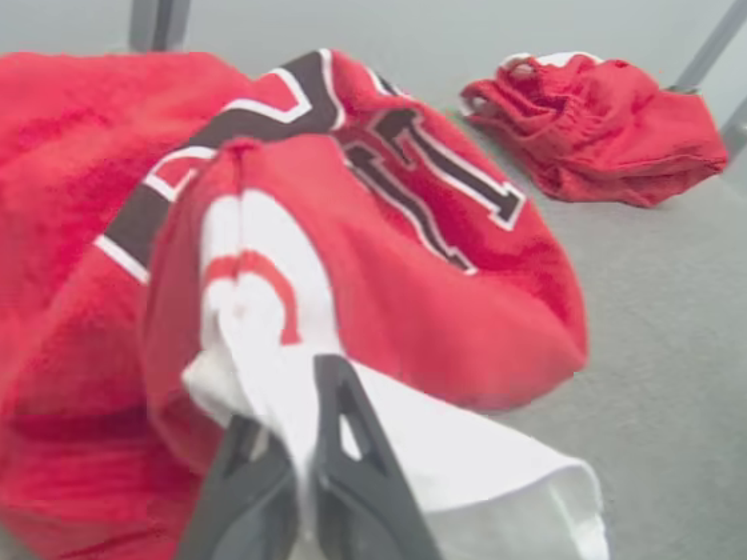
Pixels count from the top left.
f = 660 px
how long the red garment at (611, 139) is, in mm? about 165 mm
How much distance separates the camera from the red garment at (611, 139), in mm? about 437 mm
